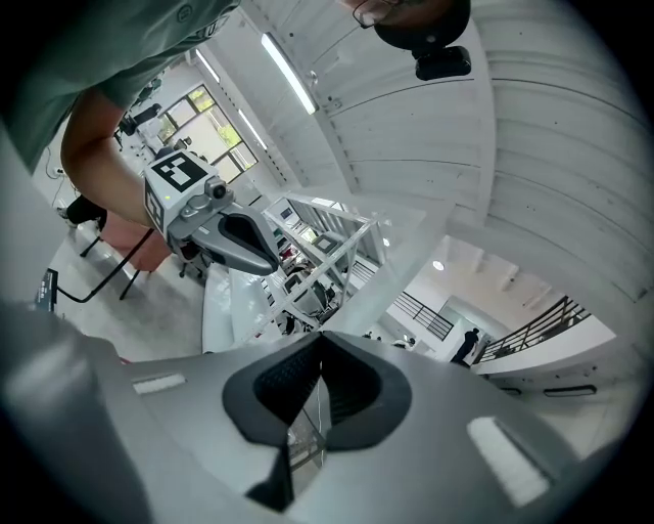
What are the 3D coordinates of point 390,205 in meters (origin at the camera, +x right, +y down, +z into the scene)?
(1.072, -0.879, 2.386)

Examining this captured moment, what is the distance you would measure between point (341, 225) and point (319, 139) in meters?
2.40

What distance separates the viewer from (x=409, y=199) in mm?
2246

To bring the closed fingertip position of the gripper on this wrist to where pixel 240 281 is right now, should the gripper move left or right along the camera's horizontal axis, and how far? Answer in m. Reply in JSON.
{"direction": "left", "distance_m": 1.210}

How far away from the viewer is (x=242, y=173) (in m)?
5.72

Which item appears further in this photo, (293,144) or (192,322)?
(293,144)

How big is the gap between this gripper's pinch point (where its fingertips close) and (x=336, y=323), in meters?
1.54

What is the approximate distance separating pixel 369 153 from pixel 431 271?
7501mm

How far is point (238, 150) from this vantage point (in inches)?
214.50

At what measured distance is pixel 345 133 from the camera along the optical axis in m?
2.23

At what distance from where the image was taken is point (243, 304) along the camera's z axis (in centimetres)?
163.2

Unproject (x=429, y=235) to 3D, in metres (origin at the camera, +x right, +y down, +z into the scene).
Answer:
(1.224, -0.264, 1.625)

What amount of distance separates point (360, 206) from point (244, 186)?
18.077 ft

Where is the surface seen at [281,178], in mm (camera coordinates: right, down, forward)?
(-2036, -3626, 6459)

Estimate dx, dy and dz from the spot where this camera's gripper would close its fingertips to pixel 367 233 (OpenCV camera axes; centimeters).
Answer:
(44.4, -31.2, 149.5)

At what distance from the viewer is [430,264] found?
24.317ft

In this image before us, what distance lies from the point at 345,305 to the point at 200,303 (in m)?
2.26

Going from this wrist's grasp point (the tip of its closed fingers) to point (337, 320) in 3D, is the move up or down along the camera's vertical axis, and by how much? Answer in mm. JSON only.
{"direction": "down", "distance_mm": 591}

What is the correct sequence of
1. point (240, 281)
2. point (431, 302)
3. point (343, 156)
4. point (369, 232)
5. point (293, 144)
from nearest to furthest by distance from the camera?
point (369, 232) < point (240, 281) < point (343, 156) < point (293, 144) < point (431, 302)

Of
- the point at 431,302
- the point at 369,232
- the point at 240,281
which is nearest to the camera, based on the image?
the point at 369,232

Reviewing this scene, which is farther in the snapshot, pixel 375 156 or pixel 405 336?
pixel 405 336

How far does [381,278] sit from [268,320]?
1183 millimetres

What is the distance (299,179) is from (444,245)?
6757 mm

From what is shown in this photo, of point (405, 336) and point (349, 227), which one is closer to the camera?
point (349, 227)

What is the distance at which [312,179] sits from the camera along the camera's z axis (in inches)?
179.51

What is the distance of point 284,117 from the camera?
2920 mm

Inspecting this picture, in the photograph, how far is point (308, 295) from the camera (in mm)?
1440
